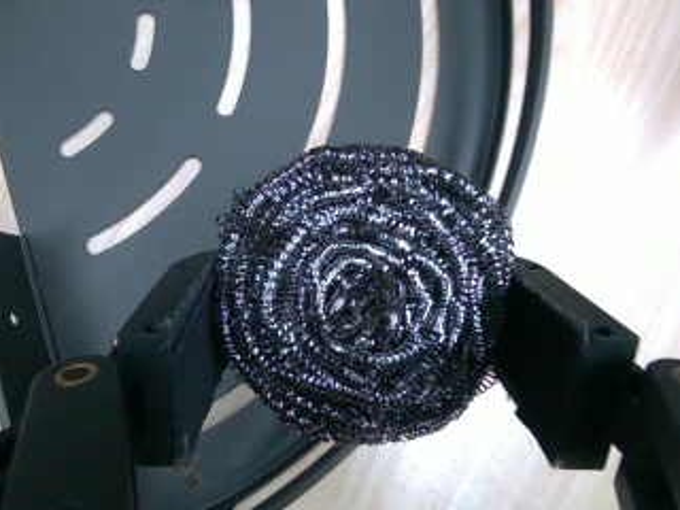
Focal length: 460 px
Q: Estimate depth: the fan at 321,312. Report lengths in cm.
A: Not found.
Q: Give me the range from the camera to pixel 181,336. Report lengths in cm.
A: 6.8
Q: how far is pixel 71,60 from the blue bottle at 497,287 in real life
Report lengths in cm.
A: Not in view.
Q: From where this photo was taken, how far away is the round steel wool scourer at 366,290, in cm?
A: 7.2
